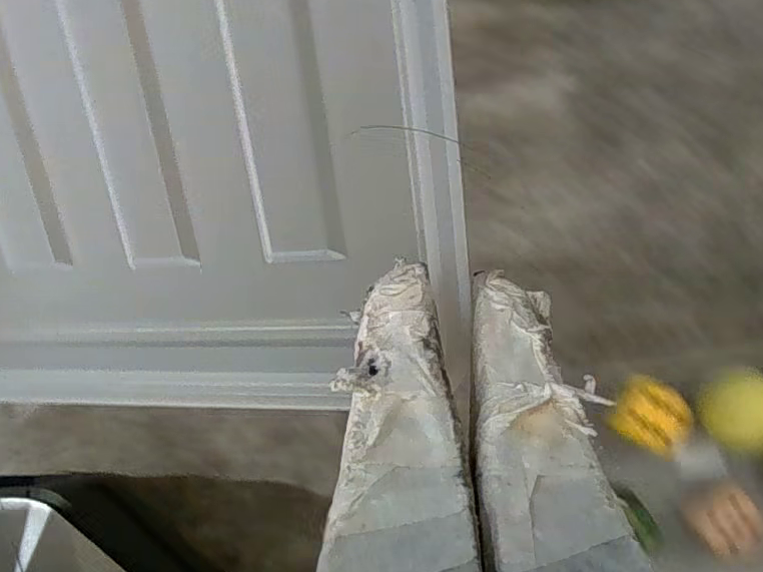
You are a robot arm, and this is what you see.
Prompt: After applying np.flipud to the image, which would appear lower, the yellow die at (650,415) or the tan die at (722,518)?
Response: The yellow die

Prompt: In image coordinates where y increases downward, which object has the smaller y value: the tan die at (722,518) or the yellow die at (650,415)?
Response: The yellow die

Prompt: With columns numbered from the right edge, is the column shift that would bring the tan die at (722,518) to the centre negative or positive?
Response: Positive

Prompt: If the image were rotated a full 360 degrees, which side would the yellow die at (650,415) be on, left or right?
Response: Right

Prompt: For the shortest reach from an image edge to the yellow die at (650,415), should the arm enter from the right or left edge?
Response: Right

